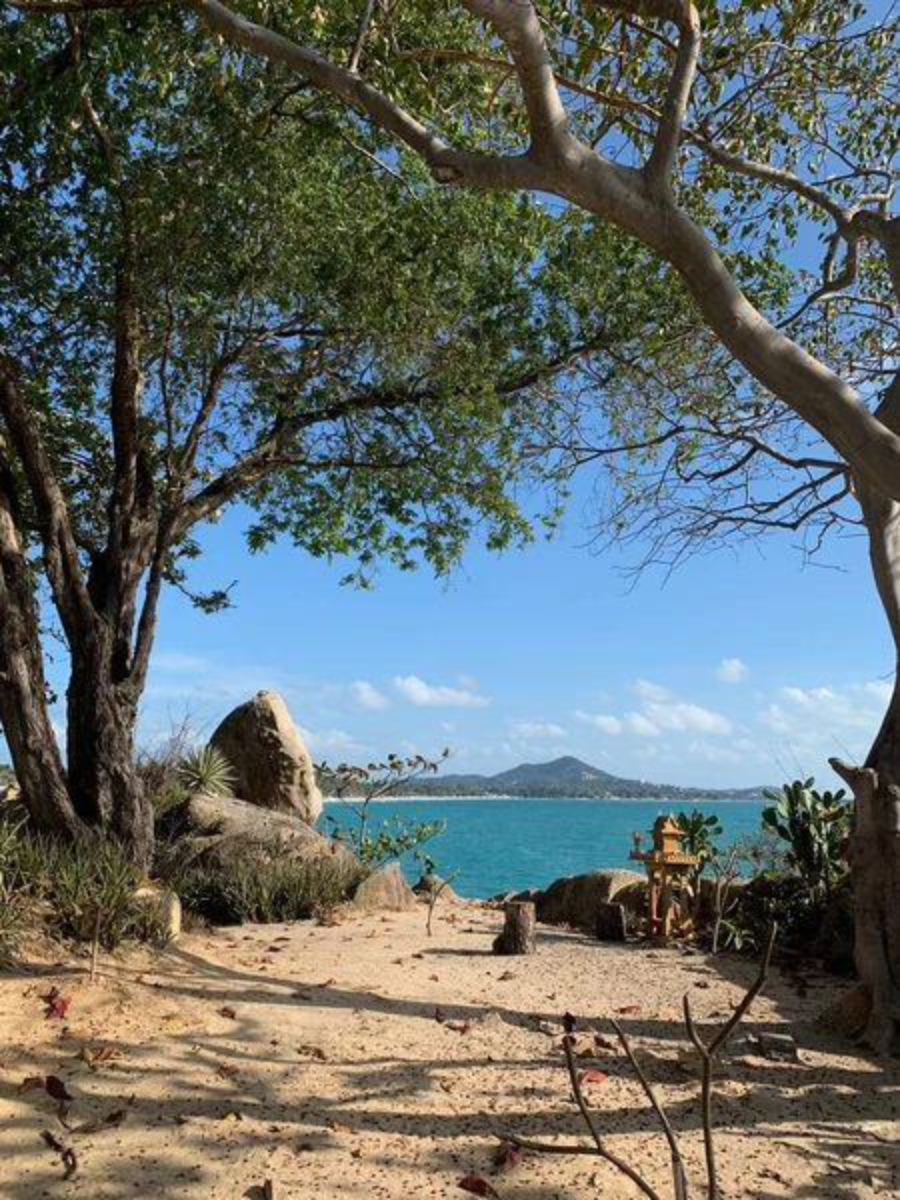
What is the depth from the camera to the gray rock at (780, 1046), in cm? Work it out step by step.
Edge pixels: (757, 1044), (797, 1049)
Physical size parallel to the image plane: about 23.8 cm
Size in the image = sqrt((797 - 757)^2 + (1049 - 1044)^2) = 40 px
Focal length: about 1000 px
Distance = focal length * physical size / size in the image = 1000 * 23.8 / 40 = 595.0 cm
